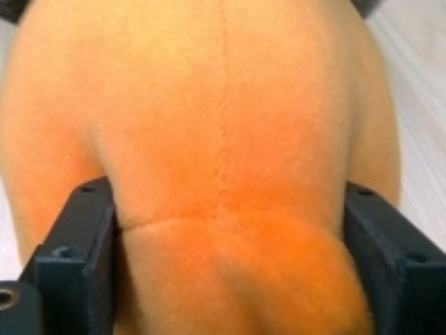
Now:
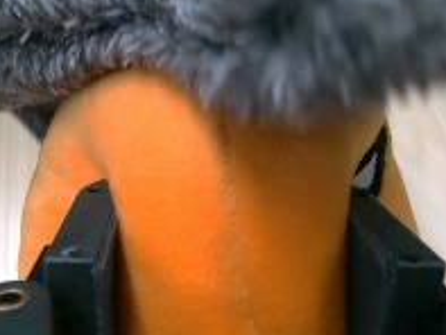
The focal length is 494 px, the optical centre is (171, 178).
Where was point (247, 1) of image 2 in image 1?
out of view
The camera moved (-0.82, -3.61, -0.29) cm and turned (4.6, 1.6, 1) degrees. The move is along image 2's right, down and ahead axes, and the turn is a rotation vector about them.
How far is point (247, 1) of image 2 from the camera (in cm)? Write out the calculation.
Match in image 1: out of view, so can't triangulate
Estimated depth ≈ 6.4 cm
